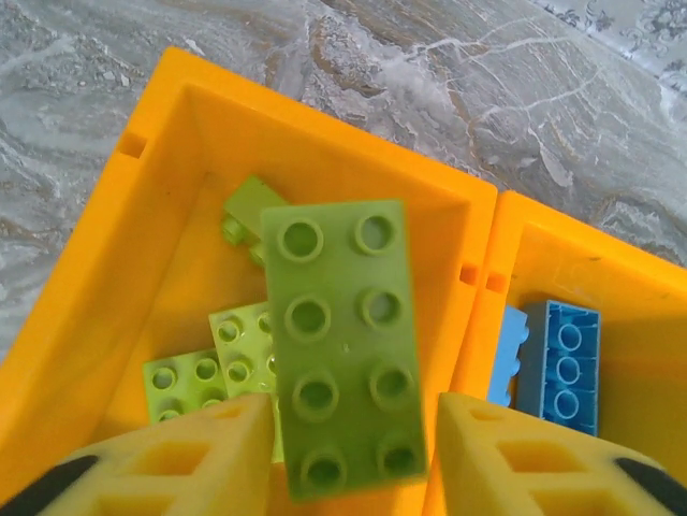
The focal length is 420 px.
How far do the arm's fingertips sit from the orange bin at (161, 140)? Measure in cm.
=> 9.8
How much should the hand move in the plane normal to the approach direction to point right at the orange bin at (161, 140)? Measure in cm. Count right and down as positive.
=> (-5.9, -4.9)
